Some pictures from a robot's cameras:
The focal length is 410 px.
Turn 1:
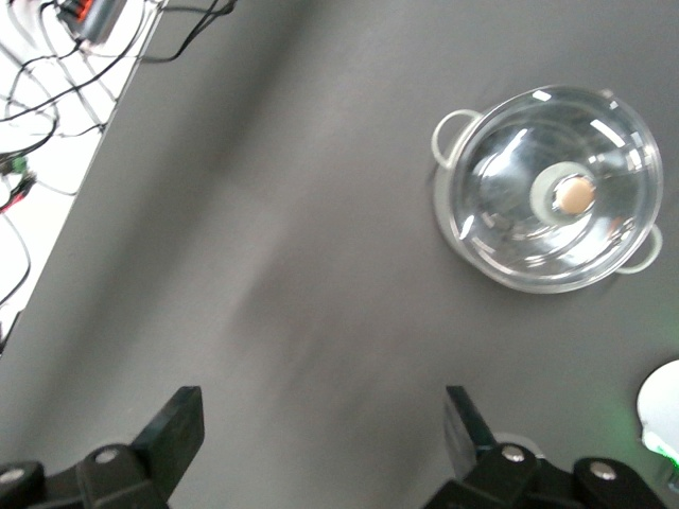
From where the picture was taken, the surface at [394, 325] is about 65.5 cm away.
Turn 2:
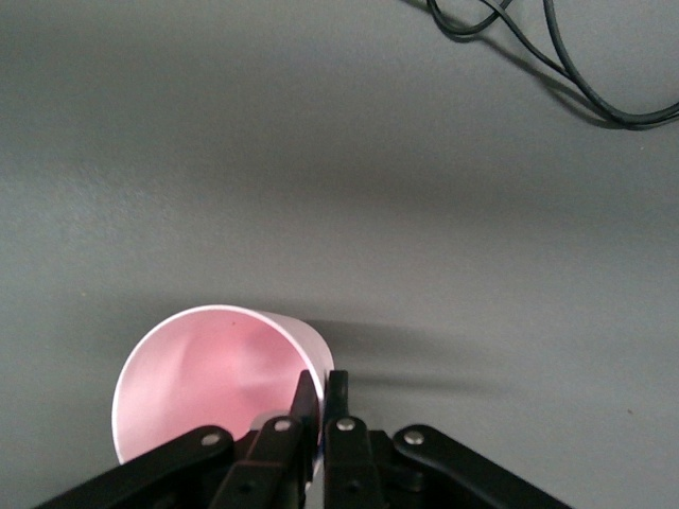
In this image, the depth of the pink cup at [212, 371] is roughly 18.9 cm.
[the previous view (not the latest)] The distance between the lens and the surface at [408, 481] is 70.3 cm.
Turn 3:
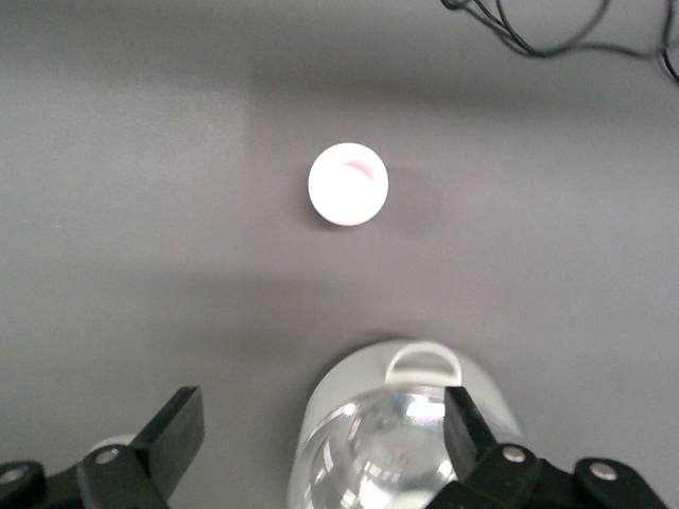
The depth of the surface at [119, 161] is 48.9 cm.
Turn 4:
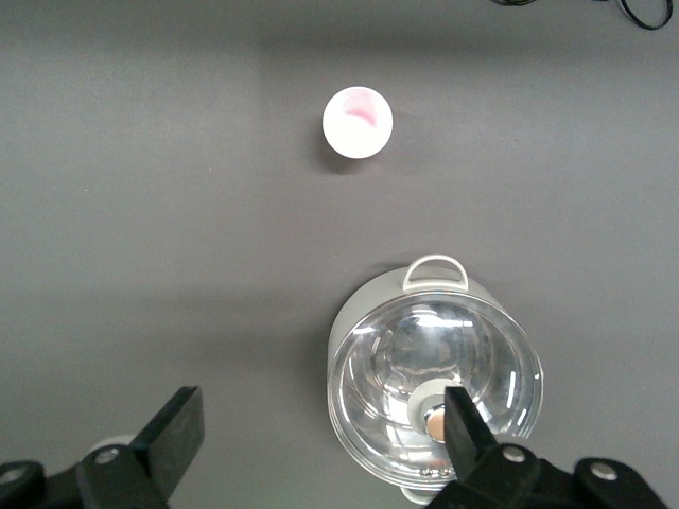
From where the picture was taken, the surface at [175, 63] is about 51.9 cm away.
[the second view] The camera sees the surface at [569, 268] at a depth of 23.5 cm.
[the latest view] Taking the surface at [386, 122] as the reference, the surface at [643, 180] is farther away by 7.1 cm.
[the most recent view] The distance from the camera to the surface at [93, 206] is 55.2 cm.
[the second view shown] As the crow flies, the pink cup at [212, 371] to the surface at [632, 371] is 23.1 cm.
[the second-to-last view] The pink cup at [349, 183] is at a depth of 46.4 cm.
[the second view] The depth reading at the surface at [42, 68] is 24.0 cm.
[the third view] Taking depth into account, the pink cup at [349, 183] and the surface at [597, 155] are 28.1 cm apart.
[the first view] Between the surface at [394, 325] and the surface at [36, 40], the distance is 70.6 cm.
